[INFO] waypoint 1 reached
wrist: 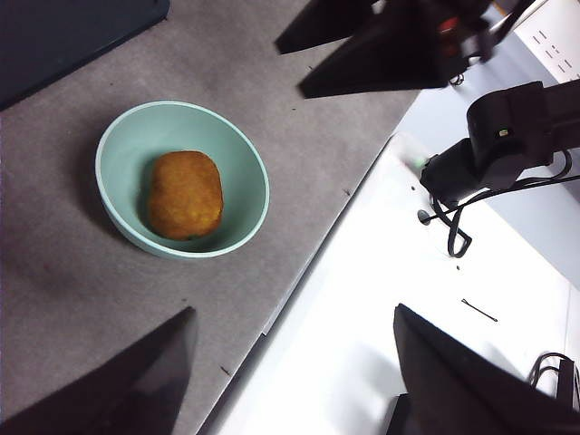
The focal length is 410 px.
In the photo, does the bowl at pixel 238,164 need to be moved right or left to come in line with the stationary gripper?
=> Right.
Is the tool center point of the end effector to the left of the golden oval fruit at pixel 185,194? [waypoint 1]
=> No.
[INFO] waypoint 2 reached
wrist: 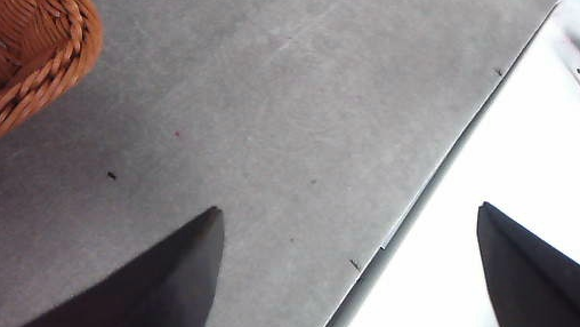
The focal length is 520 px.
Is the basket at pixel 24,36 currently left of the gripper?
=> Yes.
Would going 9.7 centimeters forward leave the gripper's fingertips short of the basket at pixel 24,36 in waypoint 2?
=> Yes.
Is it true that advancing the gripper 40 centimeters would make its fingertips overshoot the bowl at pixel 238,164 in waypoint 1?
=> Yes.
